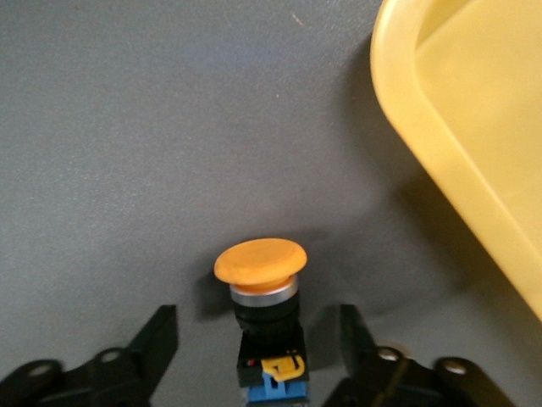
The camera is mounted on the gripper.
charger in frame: Nope
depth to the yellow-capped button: 13 centimetres
